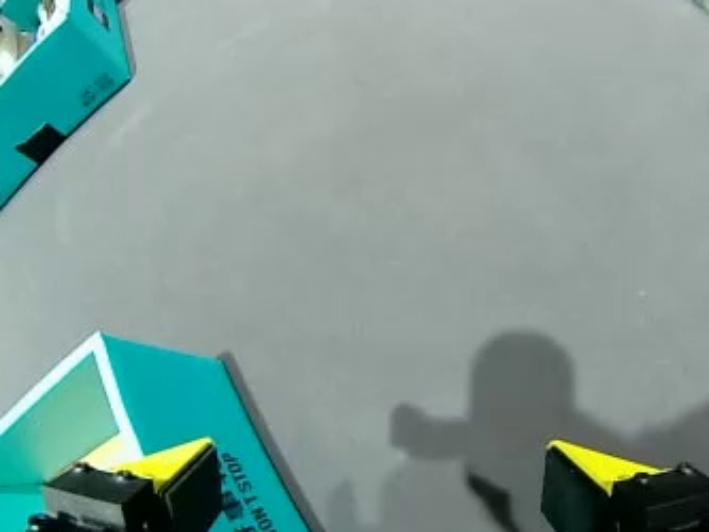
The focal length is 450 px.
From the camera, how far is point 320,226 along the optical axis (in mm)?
367

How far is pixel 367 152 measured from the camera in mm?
377

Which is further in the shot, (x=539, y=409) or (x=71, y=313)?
(x=71, y=313)

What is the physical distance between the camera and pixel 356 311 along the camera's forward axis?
0.34m

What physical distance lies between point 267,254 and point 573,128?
27.9 cm

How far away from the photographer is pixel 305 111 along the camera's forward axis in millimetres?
407

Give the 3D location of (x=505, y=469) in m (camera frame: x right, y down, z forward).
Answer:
(0.103, 0.141, 0.278)

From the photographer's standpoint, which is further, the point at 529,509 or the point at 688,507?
the point at 529,509

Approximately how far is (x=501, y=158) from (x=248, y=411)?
28.6 centimetres

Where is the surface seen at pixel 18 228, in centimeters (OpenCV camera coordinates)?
(-46.7, -5.7, 49.4)

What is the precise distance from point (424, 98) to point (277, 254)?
186mm

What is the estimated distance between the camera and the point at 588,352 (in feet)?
0.94

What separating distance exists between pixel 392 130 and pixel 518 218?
0.13 meters

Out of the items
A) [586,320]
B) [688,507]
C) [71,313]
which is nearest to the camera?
[688,507]

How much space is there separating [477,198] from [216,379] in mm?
245

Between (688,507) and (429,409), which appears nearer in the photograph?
(688,507)

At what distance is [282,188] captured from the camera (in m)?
0.39

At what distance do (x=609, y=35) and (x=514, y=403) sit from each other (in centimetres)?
36.2

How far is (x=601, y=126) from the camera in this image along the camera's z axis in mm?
329

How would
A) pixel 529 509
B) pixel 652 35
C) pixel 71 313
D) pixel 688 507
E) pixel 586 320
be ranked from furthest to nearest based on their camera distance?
pixel 71 313 > pixel 652 35 > pixel 586 320 > pixel 529 509 > pixel 688 507

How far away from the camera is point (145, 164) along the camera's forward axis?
17.56 inches

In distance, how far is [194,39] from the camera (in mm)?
493

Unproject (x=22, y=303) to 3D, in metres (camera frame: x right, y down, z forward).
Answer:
(-0.420, 0.040, 0.452)
